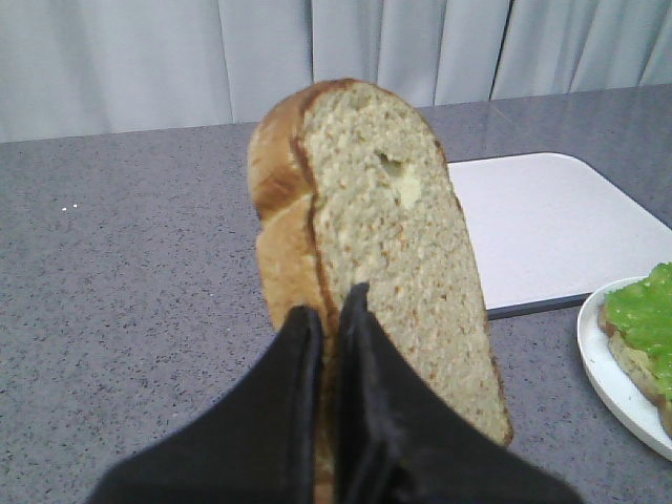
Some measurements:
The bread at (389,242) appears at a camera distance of 0.147 metres.
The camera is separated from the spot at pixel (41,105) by 0.652 metres.
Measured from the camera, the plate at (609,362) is 0.378 metres away.
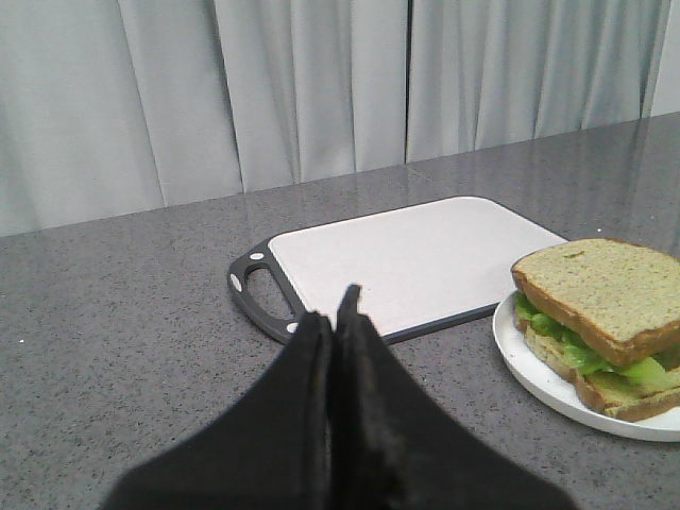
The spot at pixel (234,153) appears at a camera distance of 0.762 metres.
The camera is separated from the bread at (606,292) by 0.378 metres.
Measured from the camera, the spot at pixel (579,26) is 0.908 metres away.
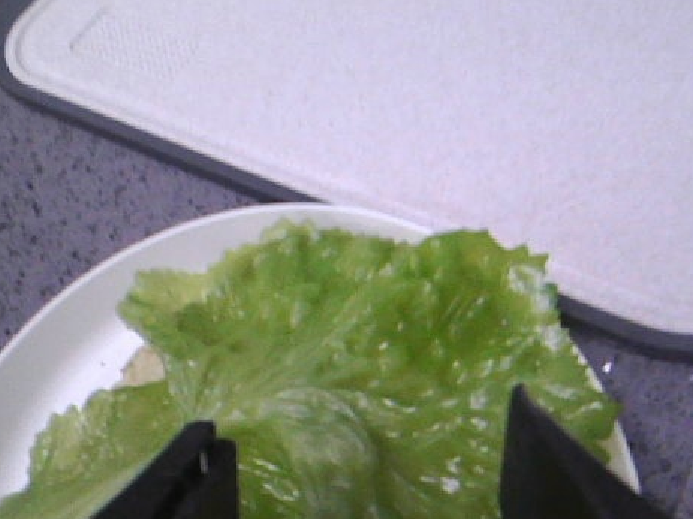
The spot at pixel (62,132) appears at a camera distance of 0.288 metres.
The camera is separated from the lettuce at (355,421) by 0.169 metres.
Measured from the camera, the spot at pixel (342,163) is 0.256 metres away.
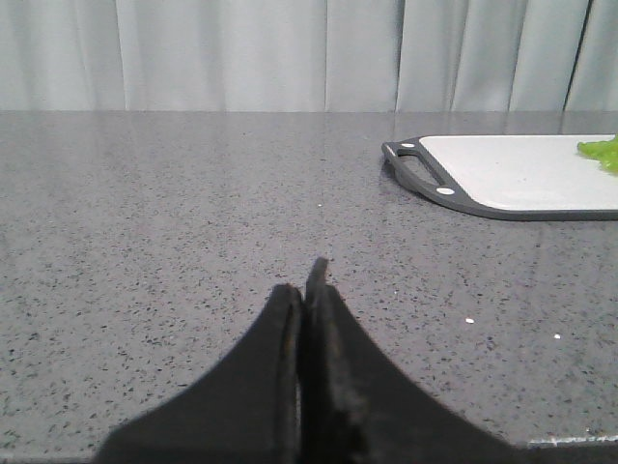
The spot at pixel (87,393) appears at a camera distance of 0.210 metres.
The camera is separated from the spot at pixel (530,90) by 0.773 metres.
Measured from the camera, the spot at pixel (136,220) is 0.376 metres away.
